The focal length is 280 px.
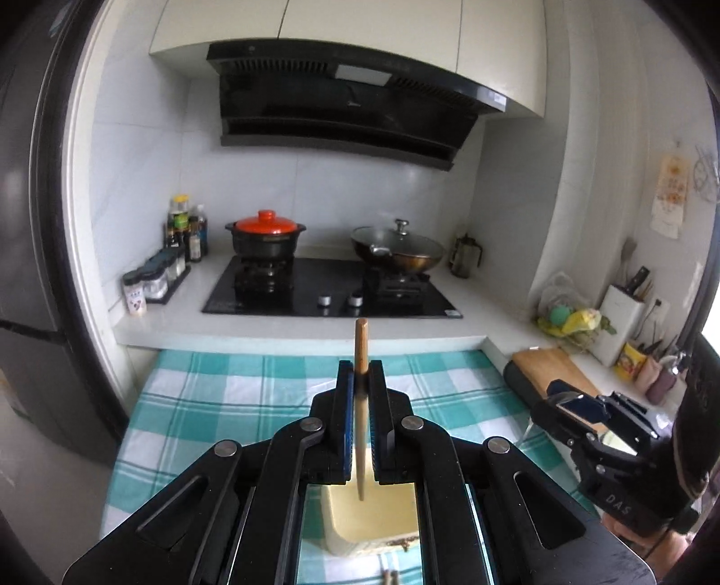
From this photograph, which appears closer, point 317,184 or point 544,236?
point 544,236

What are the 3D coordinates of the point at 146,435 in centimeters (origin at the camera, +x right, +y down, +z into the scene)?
(-39.4, 25.6, 35.9)

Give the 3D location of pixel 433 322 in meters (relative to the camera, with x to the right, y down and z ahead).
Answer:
(0.217, 0.070, 0.779)

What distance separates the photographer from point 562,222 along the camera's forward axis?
0.73 metres

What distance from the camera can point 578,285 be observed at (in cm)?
77.7

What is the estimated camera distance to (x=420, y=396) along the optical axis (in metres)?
0.59

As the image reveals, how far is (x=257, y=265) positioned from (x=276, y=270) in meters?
0.06

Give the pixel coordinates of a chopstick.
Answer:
(361, 342)

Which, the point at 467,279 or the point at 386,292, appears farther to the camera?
the point at 467,279

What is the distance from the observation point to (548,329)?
2.568 feet

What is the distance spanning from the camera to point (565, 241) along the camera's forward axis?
76.7 centimetres

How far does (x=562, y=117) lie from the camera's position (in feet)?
1.92

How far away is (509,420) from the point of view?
1.737ft

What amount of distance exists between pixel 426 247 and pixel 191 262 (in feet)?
2.77

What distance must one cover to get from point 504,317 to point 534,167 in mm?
558

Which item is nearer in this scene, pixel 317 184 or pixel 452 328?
pixel 452 328

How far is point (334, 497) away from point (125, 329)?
63.7 centimetres

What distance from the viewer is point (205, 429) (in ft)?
1.36
